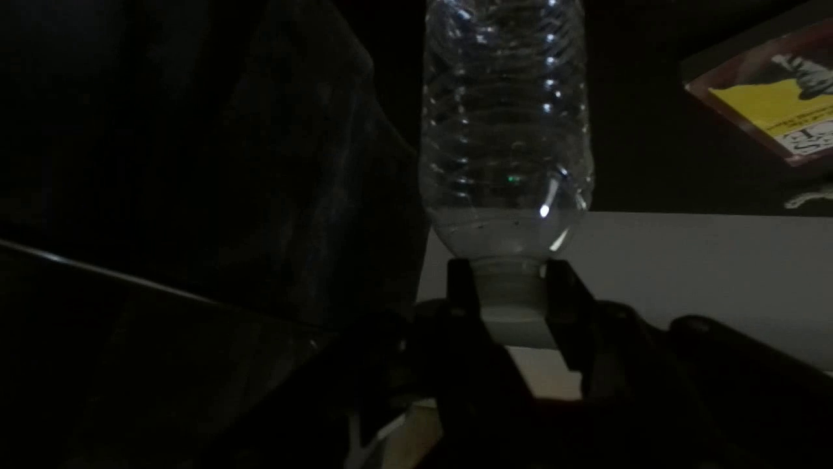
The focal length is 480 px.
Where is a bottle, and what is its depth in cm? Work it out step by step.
Pixel: (504, 157)
Opposite edges: (420, 160), (591, 160)
Apparent size = 591 - 420 = 171 px
True size ~ 5.9 cm
Depth = focal length * true size / apparent size = 480 * 5.9 / 171 = 16.6 cm
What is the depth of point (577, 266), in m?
0.790
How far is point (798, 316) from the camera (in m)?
0.734
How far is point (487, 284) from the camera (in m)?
0.159
